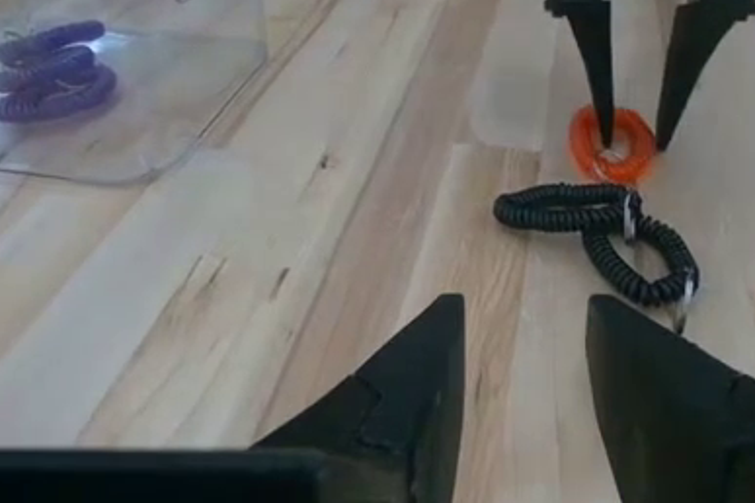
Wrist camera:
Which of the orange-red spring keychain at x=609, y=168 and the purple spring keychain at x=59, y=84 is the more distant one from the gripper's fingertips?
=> purple spring keychain
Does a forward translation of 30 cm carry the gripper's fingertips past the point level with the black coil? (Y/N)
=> Y
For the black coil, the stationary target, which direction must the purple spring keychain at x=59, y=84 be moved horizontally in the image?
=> right
